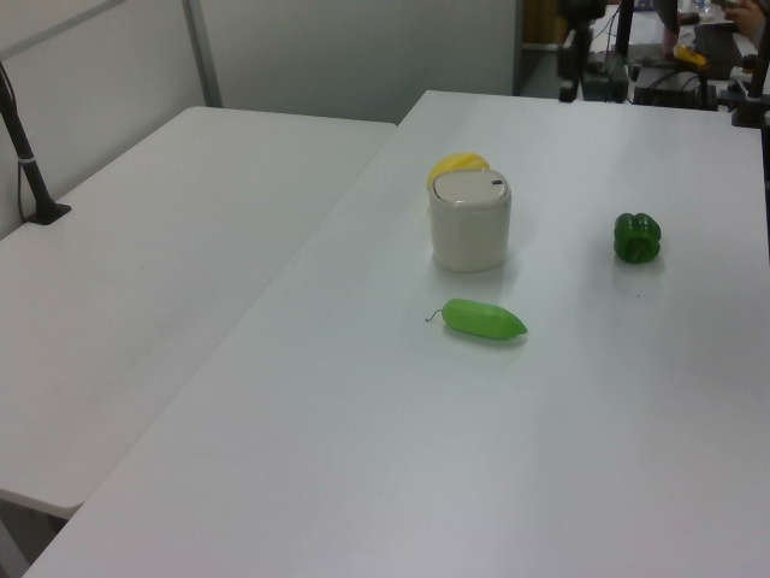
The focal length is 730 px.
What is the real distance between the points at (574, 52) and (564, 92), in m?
0.079
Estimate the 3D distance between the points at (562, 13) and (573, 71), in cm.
8.5
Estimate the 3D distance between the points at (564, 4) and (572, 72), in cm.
9.8
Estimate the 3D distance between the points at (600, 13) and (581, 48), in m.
0.055
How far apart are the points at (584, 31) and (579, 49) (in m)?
0.028
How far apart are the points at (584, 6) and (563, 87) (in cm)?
12.3
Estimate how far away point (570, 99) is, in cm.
115.2
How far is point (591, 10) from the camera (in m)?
1.068
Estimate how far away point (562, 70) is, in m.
1.116
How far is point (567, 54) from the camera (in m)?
1.082
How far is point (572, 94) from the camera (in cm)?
114.8
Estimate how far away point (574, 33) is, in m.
1.085
